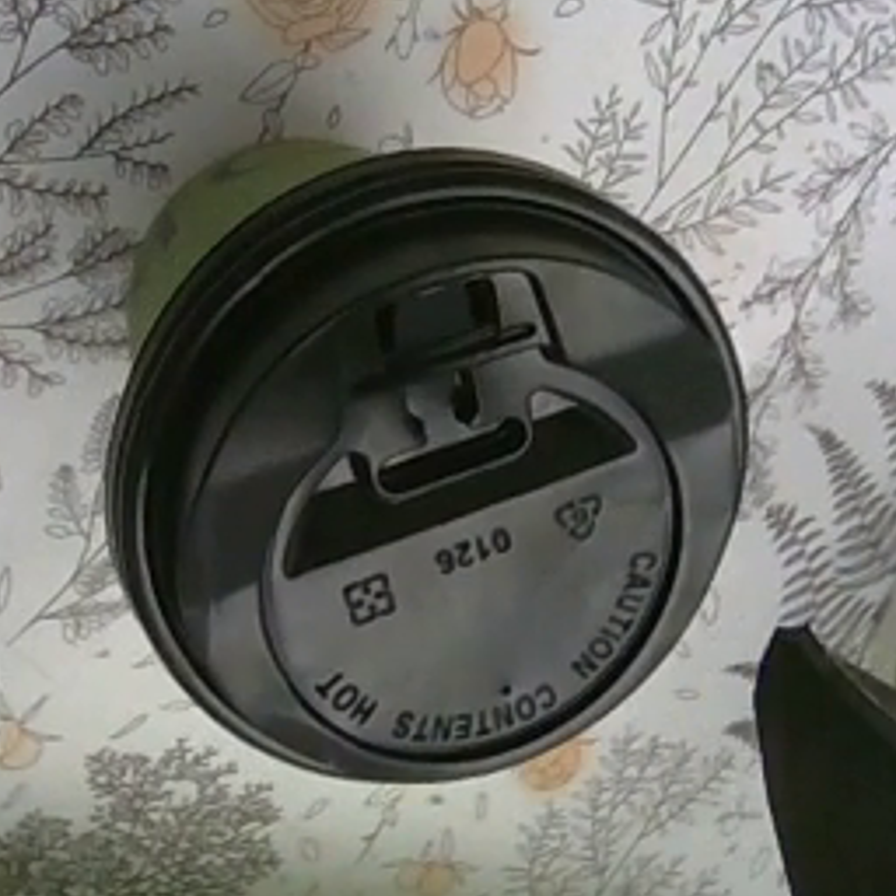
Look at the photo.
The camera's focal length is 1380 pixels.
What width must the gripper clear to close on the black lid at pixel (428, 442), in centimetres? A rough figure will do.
9 cm
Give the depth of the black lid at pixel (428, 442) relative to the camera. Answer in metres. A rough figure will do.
0.17 m
